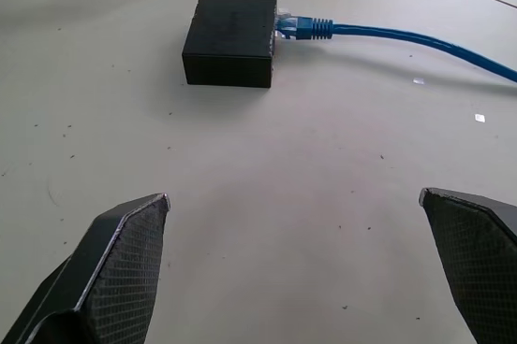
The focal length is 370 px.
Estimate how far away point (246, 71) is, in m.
0.185
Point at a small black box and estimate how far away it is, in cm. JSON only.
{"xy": [230, 42], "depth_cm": 18.4}
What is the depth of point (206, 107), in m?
0.182
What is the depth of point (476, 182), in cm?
15.6
